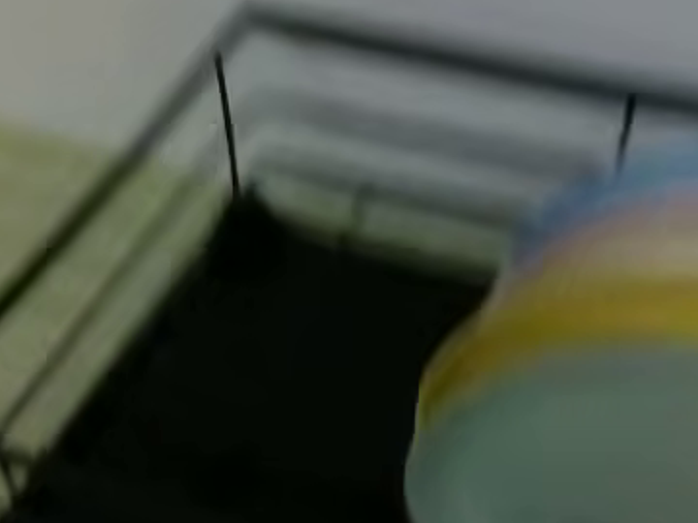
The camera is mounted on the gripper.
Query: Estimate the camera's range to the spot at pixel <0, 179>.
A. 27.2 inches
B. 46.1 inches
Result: A. 27.2 inches
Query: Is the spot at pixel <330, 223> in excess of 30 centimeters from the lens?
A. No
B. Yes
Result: B. Yes
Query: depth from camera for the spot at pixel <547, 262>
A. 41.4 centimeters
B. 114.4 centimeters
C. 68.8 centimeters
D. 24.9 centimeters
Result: A. 41.4 centimeters
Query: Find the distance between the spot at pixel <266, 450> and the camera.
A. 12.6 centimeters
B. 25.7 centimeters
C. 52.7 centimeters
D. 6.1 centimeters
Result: C. 52.7 centimeters
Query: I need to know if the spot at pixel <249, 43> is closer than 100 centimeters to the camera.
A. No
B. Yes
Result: B. Yes
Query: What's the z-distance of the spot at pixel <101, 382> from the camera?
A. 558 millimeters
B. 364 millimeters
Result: A. 558 millimeters
